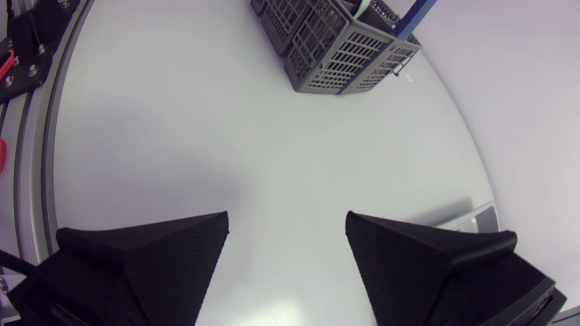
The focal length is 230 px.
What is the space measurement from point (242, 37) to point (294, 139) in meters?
0.162

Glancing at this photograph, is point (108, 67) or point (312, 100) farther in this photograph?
point (312, 100)

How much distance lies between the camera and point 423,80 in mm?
488

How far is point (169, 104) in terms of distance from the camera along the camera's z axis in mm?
192

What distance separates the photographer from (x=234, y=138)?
0.684 feet

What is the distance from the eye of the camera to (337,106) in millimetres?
287

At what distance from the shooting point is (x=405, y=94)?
39.9 cm

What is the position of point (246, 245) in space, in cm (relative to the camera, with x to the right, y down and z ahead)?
(-3.6, 6.8, 17.6)

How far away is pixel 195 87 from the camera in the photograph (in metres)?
0.211

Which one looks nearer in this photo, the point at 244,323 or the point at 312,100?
the point at 244,323

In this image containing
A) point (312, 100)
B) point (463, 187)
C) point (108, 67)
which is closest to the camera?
point (108, 67)

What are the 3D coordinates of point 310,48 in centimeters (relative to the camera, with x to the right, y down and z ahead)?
(2.2, -12.1, 21.9)

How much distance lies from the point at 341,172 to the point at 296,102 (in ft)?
0.315

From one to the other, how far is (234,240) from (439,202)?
32.7 centimetres

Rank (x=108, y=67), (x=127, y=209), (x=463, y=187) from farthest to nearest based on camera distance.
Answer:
(x=463, y=187) > (x=108, y=67) > (x=127, y=209)

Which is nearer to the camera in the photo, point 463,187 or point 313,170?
point 313,170

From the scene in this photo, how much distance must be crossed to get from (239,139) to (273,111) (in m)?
0.053

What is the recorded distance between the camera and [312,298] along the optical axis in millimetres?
180

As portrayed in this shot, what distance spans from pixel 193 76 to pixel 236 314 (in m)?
0.231

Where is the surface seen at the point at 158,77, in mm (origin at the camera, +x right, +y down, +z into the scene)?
(-137, -88, 196)

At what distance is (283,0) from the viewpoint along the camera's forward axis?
0.751ft

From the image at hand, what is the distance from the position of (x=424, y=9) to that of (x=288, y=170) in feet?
0.720

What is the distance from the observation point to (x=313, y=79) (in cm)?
24.4
